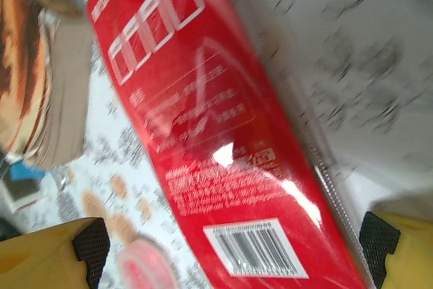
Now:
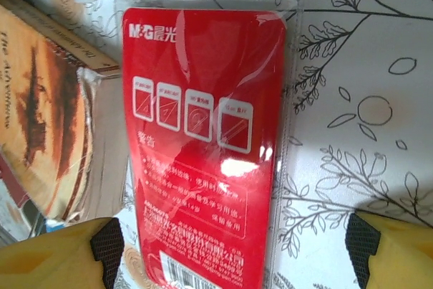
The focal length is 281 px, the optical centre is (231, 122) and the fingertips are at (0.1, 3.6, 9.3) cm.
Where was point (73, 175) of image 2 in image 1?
[34, 114]
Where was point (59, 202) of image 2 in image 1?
[19, 139]
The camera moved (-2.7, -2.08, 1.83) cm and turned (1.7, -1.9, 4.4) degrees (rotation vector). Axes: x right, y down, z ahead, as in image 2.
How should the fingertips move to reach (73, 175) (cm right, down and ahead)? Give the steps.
Same point in image 1: (34, 114)
Lens distortion: small
Corrected for the turn = (34, 114) rotated by (-1.7, 1.9, -4.4) degrees = (48, 137)
Shift in y = 137 - 175 = -38 px
Pixels from centre = 137 - 122 = 15 px
Depth = (focal length × move down - pixels from centre × move ahead) / shift = (281 × (-2.08) - 15 × 1.83) / (-38) = (-584.48 - 27.45) / (-38) = -611.93 / (-38) = 16.1 cm
Right of the camera ≈ -9.2 cm
Down from the camera ≈ 3.1 cm
From the fingertips = (right, down, depth) - fingertips = (-9.2, 3.1, 16.1) - (0.1, 3.6, 9.3) = (-9.3, -0.5, 6.8) cm
Would the fingertips close on that exact spot? no
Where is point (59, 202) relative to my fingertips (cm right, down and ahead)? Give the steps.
Same point in image 1: (19, 139)
Lens distortion: small
Corrected for the turn = (19, 139) rotated by (-1.7, 1.9, -4.4) degrees = (35, 162)
Shift in y = 162 - 202 = -40 px
Pixels from centre = 162 - 122 = 40 px
Depth = (focal length × move down - pixels from centre × move ahead) / shift = (281 × (-2.08) - 40 × 1.83) / (-40) = (-584.48 - 73.2) / (-40) = -657.68 / (-40) = 16.4 cm
Right of the camera ≈ -10.2 cm
Down from the camera ≈ 4.7 cm
From the fingertips = (right, down, depth) - fingertips = (-10.2, 4.7, 16.4) - (0.1, 3.6, 9.3) = (-10.3, 1.1, 7.1) cm
Would the fingertips close on that exact spot? no
